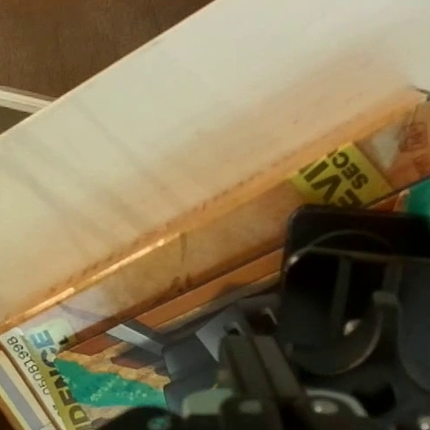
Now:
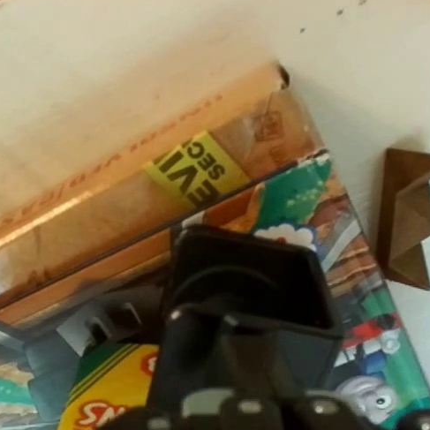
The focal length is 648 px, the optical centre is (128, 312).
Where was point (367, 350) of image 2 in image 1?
out of view
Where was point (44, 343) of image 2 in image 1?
[183, 347]
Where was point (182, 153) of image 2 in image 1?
[327, 162]
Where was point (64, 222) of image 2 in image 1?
[209, 230]
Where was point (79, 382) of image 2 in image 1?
hidden
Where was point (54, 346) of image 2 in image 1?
[192, 350]
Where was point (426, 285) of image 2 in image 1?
out of view
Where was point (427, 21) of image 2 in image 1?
out of view
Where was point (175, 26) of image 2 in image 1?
[316, 57]
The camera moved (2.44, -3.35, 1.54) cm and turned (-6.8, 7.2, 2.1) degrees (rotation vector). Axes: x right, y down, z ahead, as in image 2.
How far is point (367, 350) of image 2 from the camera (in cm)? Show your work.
Same point in image 1: out of view, so can't triangulate
Estimated depth ≈ 27.2 cm
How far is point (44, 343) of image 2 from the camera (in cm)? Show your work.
Same point in image 1: (183, 347)
Lens distortion: small
Without the rotation = (183, 347) rotated by (6.8, -7.2, -2.1) degrees = (101, 269)
Parallax in y = 269 - 343 = -74 px
Pixels from centre = 269 - 312 = -43 px
Depth = (focal length × move down - pixels from centre × move ahead) / parallax = (648 × (-3.35) - (-43) × 1.54) / (-74) = (-2170.8 - (-66.22)) / (-74) = -2104.58 / (-74) = 28.4 cm
